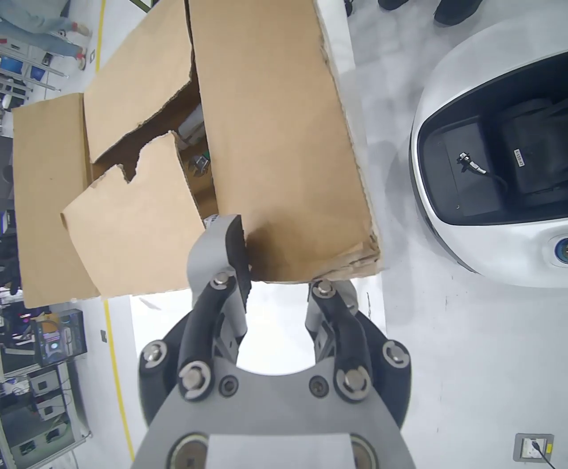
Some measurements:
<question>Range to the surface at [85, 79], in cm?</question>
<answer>~212.2 cm</answer>
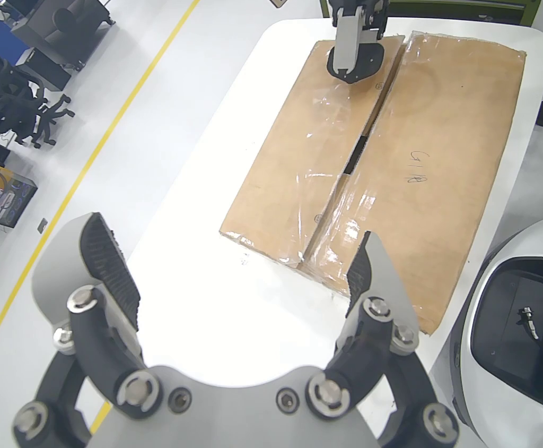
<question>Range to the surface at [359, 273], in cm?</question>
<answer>~11.2 cm</answer>
